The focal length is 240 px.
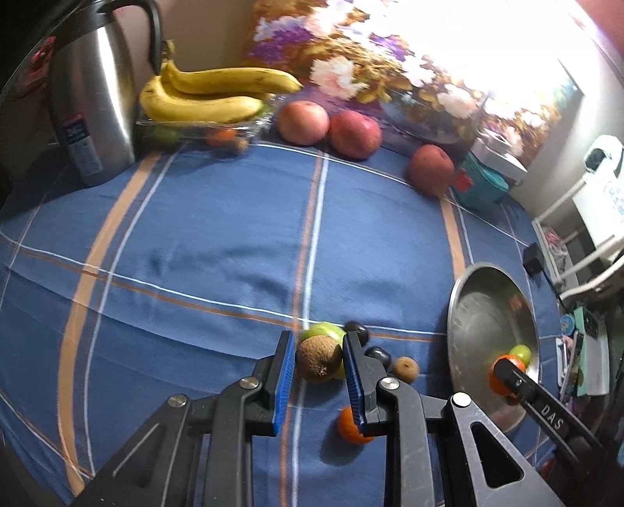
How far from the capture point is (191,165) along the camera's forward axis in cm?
24.8

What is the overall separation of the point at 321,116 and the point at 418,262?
0.234 meters

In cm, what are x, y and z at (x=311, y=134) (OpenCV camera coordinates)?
(-0.7, -19.1, 28.8)

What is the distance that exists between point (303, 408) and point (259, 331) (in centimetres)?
7.6

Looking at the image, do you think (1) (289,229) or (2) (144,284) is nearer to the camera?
(2) (144,284)

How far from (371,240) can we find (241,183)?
164mm

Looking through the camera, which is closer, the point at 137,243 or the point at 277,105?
the point at 137,243

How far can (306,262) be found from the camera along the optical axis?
0.233 m

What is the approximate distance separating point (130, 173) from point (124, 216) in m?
0.074

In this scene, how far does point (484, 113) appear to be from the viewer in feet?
0.883

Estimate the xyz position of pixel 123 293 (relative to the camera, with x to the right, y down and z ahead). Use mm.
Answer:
(-181, 18, 171)

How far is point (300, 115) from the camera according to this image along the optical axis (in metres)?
0.268

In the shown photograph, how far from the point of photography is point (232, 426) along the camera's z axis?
0.056 metres

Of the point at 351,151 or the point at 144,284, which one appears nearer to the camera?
the point at 144,284

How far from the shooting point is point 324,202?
0.271m

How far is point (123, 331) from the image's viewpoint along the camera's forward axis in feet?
0.520

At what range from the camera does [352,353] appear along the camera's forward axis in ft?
0.330

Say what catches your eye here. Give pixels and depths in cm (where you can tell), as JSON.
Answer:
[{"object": "brown fruit", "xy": [319, 364], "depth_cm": 11.5}, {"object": "green apple", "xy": [324, 332]}]
